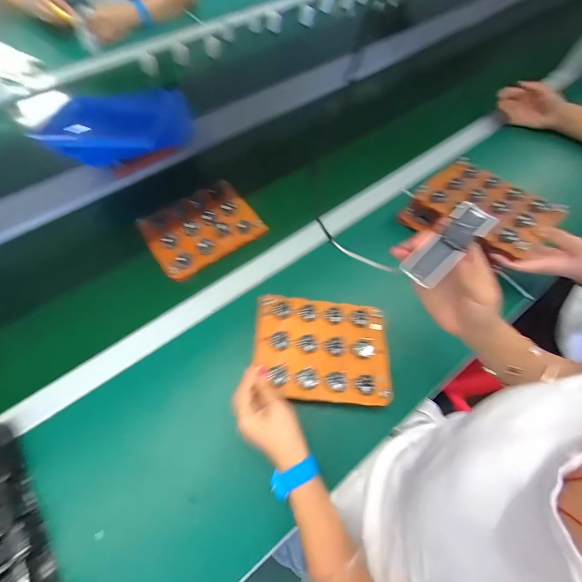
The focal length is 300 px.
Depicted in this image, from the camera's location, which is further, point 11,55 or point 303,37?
point 303,37

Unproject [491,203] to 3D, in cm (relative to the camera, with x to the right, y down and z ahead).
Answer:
(32.8, -14.6, 51.4)

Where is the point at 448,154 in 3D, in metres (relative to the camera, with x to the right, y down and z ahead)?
(0.400, -0.351, 0.783)

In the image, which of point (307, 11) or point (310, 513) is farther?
point (307, 11)

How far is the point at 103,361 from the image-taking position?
436 millimetres

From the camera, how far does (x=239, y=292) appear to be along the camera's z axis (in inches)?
20.53

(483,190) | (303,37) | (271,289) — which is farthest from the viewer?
(303,37)

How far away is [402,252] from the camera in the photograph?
11.70 inches

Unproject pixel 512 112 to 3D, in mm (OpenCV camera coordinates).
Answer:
(500, -408, 703)

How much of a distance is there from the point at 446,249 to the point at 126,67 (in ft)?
2.97

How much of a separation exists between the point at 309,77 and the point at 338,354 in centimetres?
111.0

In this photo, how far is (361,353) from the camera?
448 millimetres

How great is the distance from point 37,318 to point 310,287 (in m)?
0.62

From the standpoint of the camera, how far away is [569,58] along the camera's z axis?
2.493 ft

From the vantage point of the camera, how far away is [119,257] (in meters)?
0.72

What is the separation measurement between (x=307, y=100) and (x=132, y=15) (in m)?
0.67

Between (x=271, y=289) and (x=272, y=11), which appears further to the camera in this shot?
(x=272, y=11)

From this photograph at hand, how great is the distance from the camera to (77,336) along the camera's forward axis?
0.70m

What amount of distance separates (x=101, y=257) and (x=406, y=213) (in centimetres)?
68.0

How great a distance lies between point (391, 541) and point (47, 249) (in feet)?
2.58

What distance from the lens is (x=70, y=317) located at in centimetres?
68.9

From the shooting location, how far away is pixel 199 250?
52.0 cm

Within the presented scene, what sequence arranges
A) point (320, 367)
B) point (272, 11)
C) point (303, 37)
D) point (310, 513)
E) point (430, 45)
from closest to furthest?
1. point (310, 513)
2. point (320, 367)
3. point (272, 11)
4. point (303, 37)
5. point (430, 45)
